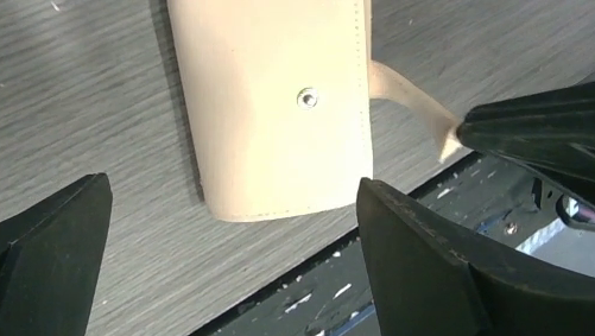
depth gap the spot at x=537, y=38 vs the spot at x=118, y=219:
12.9cm
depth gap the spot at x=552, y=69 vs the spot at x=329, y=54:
17.4cm
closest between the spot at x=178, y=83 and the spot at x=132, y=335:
the spot at x=178, y=83
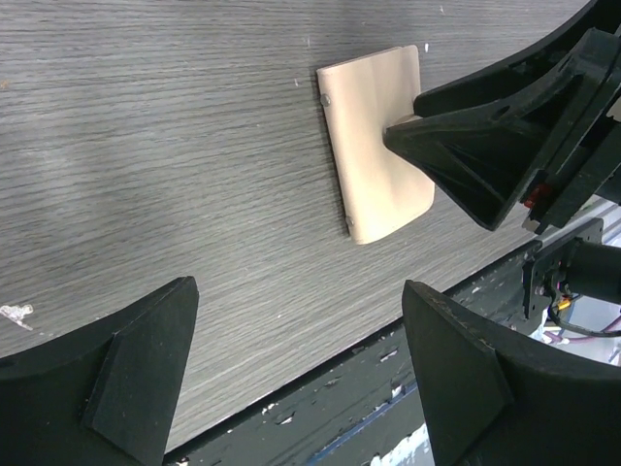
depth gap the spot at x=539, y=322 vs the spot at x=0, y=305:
32.8cm
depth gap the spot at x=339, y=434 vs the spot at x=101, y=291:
11.9cm
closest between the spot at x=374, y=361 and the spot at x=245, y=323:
the spot at x=245, y=323
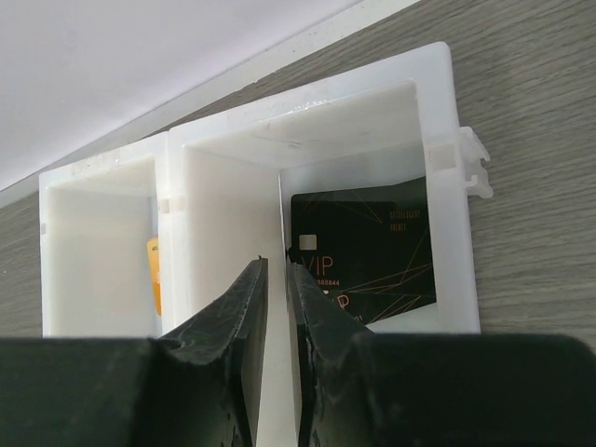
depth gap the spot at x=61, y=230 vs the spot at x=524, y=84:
6.4cm
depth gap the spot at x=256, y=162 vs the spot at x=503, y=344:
17.6cm
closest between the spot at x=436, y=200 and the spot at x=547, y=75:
the spot at x=436, y=200
